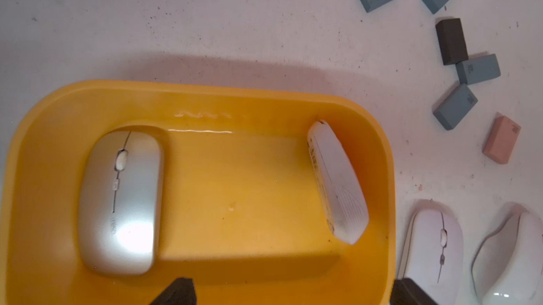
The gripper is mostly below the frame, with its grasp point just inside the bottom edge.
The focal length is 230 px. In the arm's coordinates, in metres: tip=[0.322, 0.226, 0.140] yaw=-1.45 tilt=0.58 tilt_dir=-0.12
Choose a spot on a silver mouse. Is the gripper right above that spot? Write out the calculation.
Silver mouse: at (120, 200)
Where the gripper would land: (280, 230)
Error right in the image ≈ -0.126 m
Error up in the image ≈ 0.029 m
Image right, in the arm's axes = (cos(yaw), sin(yaw)) = (cos(-1.45), sin(-1.45)) = (0.121, -0.993)
Image up, in the arm's axes = (-sin(yaw), cos(yaw)) = (0.993, 0.121)
Move = error right * image right + error up * image up = -0.126 * (0.121, -0.993) + 0.029 * (0.993, 0.121) = (0.014, 0.129) m
New position = tip + move = (0.322, 0.226) + (0.014, 0.129) = (0.336, 0.355) m
Length of the move = sqrt(0.014^2 + 0.129^2) = 0.130 m
Lined up (within 0.02 m)? 0.130 >= 0.02, so no
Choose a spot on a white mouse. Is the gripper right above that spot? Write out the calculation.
White mouse: at (338, 182)
Where the gripper would land: (280, 230)
Error right in the image ≈ 0.040 m
Error up in the image ≈ 0.044 m
Image right, in the arm's axes = (cos(yaw), sin(yaw)) = (cos(-1.45), sin(-1.45)) = (0.121, -0.993)
Image up, in the arm's axes = (-sin(yaw), cos(yaw)) = (0.993, 0.121)
Move = error right * image right + error up * image up = 0.040 * (0.121, -0.993) + 0.044 * (0.993, 0.121) = (0.049, -0.034) m
New position = tip + move = (0.322, 0.226) + (0.049, -0.034) = (0.371, 0.192) m
Length of the move = sqrt(0.049^2 + (-0.034)^2) = 0.060 m
Lined up (within 0.02 m)? 0.060 >= 0.02, so no
